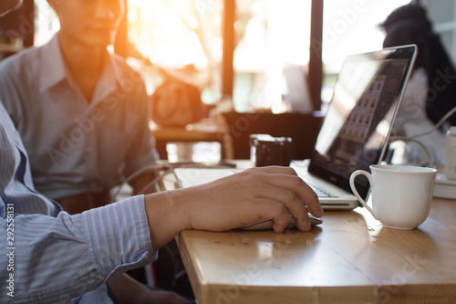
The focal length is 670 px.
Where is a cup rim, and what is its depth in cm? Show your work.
Location: (403, 168)
Edge pixels: (369, 166), (436, 171)
Apparent size = √((436 - 369)² + (171 - 166)²) = 67 px
Actual size ≈ 8.8 cm
Distance from the camera = focal length × actual size / apparent size = 670 × 8.8 / 67 = 88.0 cm
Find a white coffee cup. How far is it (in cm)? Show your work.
Location: (399, 193)
Edge pixels: (350, 182), (430, 202)
Apparent size = √((430 - 350)² + (202 - 182)²) = 82 px
Actual size ≈ 10.2 cm
Distance from the camera = focal length × actual size / apparent size = 670 × 10.2 / 82 = 83.3 cm
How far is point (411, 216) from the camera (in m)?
0.83
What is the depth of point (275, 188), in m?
0.81
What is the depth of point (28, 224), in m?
0.79
